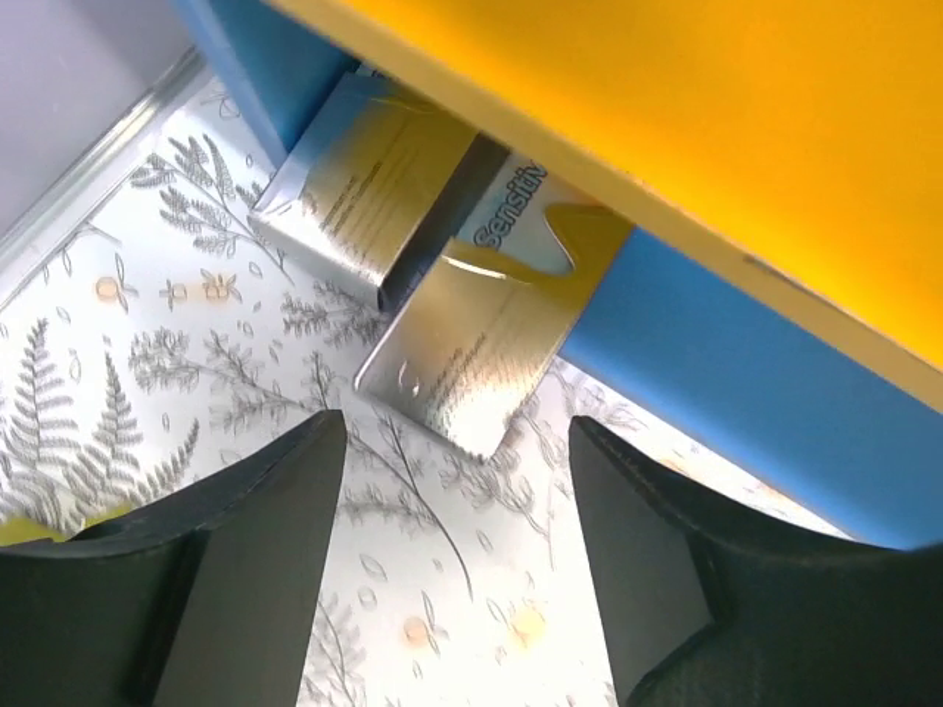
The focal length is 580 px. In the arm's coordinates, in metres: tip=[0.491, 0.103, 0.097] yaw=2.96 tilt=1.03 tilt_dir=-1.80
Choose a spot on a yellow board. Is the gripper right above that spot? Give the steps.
Yellow board: at (763, 136)
Going straight down, the gripper lands at: (449, 430)
Gap right in the picture ≈ 0.044 m
Gap up in the picture ≈ 0.045 m
Picture right, in the arm's axes = (cos(yaw), sin(yaw)) = (cos(2.96), sin(2.96)) = (-0.984, 0.181)
Picture up, in the arm's axes = (-sin(yaw), cos(yaw)) = (-0.181, -0.984)
Move = gap right * picture right + gap up * picture up = 0.044 * (-0.984, 0.181) + 0.045 * (-0.181, -0.984) = (-0.051, -0.036) m
Goal = tip + move = (0.491, 0.103) + (-0.051, -0.036) = (0.440, 0.067) m
Distance to move = sqrt((-0.051)^2 + (-0.036)^2) = 0.062 m
Lined up (within 0.02 m)? 0.062 >= 0.02, so no
